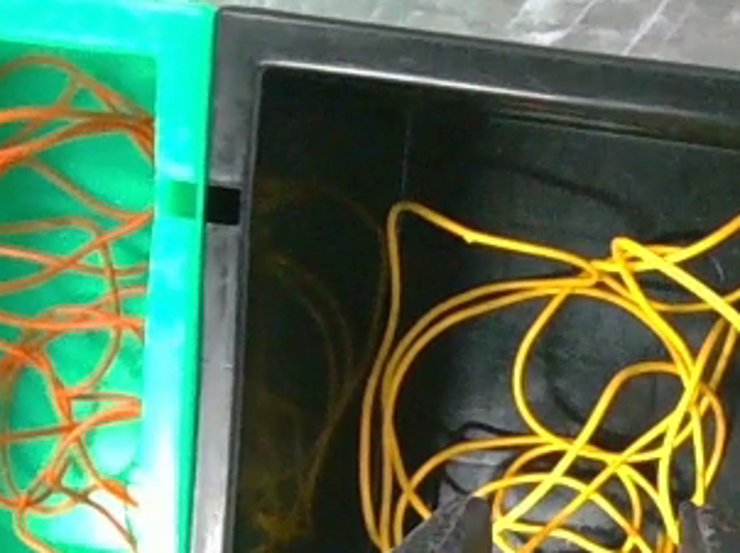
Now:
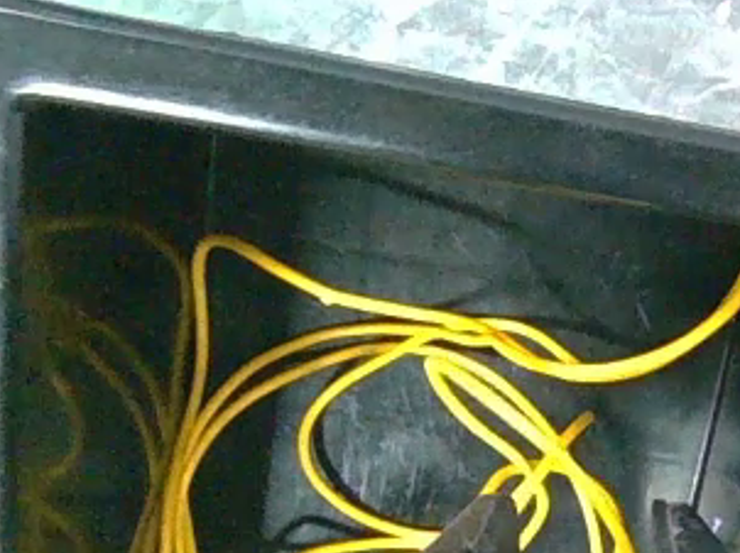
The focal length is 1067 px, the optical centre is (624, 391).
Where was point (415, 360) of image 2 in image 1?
[547, 299]
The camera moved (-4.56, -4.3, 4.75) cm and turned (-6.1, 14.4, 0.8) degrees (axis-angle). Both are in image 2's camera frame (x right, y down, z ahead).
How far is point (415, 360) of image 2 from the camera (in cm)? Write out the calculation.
Match in image 1: (547, 299)
Lens distortion: small
Without the rotation = (547, 299) rotated by (6.1, -14.4, -0.8) degrees = (260, 178)
Shift in y = 178 - 360 = -182 px
Pixels from centre = 178 - 391 = -213 px
Depth = (focal length * move down - pixels from centre * move ahead) / shift = (1067 * (-4.3) - (-213) * 4.75) / (-182) = (-4588.1 - (-1011.75)) / (-182) = -3576.35 / (-182) = 19.7 cm
